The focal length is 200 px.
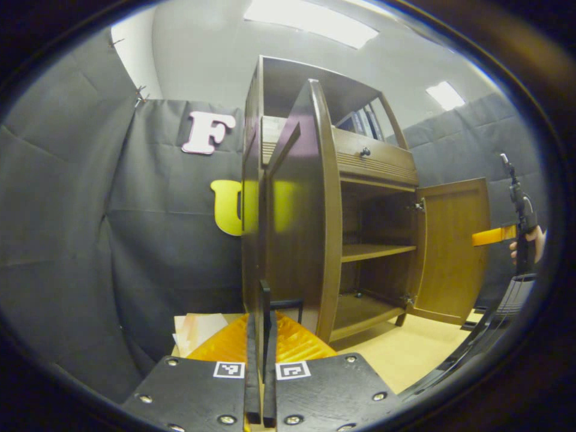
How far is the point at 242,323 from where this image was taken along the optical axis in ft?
0.37

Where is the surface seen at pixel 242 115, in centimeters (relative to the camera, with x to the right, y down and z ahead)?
(-26.6, -72.8, 103.7)

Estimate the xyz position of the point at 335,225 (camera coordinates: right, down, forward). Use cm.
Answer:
(3.6, 0.8, 14.4)

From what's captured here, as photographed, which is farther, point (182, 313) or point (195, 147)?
point (195, 147)

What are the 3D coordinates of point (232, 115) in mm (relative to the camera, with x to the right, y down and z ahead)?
(-319, -714, 1003)

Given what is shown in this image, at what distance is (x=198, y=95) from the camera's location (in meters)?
1.47

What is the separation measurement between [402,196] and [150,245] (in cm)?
108.6

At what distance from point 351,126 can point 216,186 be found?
2.423 feet

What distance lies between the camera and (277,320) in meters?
0.12

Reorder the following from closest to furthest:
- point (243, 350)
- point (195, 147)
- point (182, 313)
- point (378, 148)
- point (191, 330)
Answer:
point (243, 350) < point (191, 330) < point (378, 148) < point (182, 313) < point (195, 147)

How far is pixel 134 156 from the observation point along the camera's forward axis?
66.3 centimetres

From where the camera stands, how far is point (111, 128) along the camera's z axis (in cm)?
49.9

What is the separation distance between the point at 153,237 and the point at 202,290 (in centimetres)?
36.2

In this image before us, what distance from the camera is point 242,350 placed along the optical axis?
0.08 meters

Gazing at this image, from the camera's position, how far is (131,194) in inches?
25.18

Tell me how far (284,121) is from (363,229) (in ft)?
2.38

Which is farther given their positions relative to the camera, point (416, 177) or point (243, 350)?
point (416, 177)

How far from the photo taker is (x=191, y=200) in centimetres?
82.5

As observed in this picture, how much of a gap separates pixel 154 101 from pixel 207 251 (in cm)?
106.7

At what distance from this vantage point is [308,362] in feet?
0.21

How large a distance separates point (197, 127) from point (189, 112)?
0.15 m

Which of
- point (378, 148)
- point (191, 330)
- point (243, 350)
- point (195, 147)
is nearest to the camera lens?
point (243, 350)

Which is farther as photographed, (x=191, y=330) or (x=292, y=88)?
(x=292, y=88)
